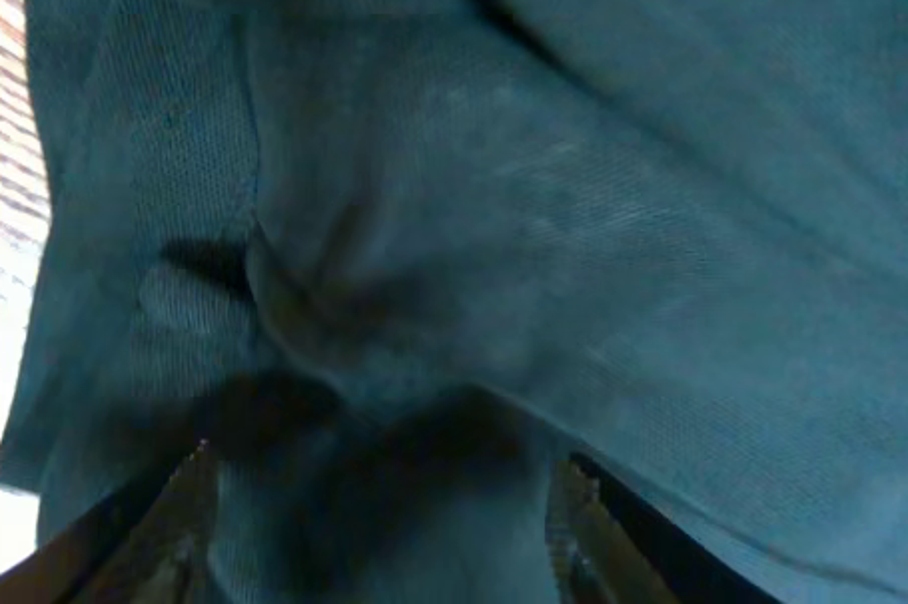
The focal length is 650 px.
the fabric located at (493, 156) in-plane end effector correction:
Right by 2.0cm, then up by 3.6cm.
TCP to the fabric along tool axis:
4.1cm.
